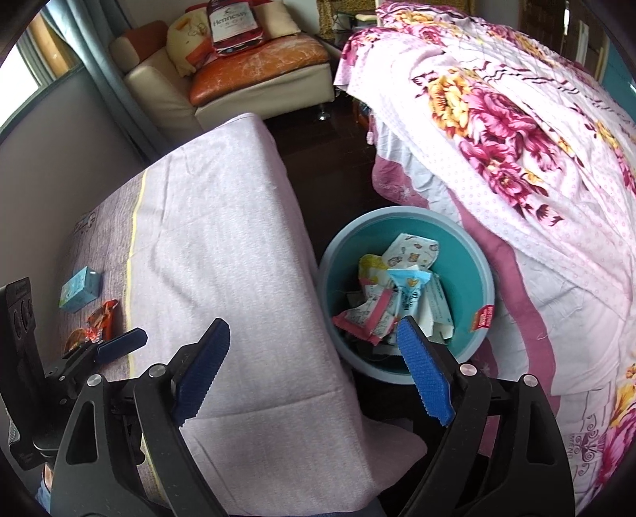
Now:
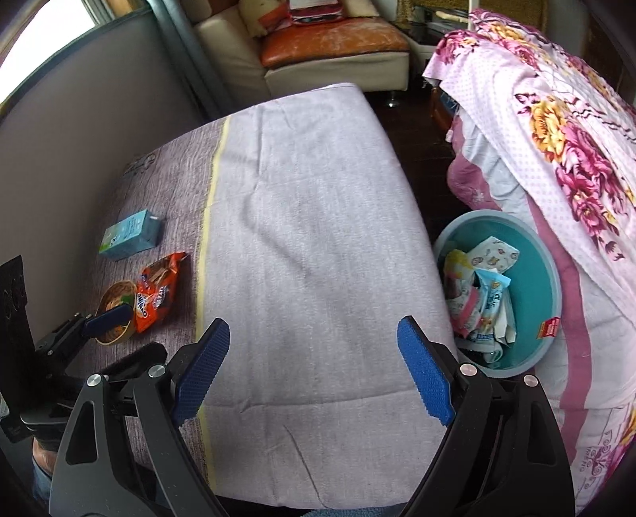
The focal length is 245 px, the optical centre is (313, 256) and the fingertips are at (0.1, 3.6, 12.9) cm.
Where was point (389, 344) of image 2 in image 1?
[262, 362]
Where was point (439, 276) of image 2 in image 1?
[314, 290]
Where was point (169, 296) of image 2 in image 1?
[106, 337]
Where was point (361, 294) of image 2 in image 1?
[236, 319]
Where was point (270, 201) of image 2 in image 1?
[169, 246]
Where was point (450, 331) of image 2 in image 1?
[328, 343]
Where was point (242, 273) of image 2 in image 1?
[153, 311]
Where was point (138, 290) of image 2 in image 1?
[86, 334]
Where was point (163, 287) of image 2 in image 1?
[100, 330]
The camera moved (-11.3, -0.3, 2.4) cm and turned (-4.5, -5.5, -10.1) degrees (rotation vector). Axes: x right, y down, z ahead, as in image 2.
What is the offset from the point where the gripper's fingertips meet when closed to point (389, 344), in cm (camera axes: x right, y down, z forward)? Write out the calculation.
Same point in image 1: (262, 362)
Lens distortion: too large to triangulate
Estimated depth ≈ 20.6 cm
Right of the camera ≈ 6.9 cm
Down from the camera ≈ 8.1 cm
From the fingertips = (right, down, depth) - fingertips = (6.9, 8.1, 20.6) - (0.1, 3.6, 12.9) = (6.8, 4.5, 7.7) cm
If I closed now, would that point be between the fingertips? no
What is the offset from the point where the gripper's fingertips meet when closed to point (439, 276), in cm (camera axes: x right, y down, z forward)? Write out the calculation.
Same point in image 1: (314, 290)
Lens distortion: too large to triangulate
Estimated depth ≈ 22.4 cm
Right of the camera ≈ 12.6 cm
Down from the camera ≈ 2.0 cm
From the fingertips = (right, down, depth) - fingertips = (12.6, 2.0, 22.4) - (0.1, 3.6, 12.9) = (12.5, -1.6, 9.5) cm
If I closed now, would that point be between the fingertips? no
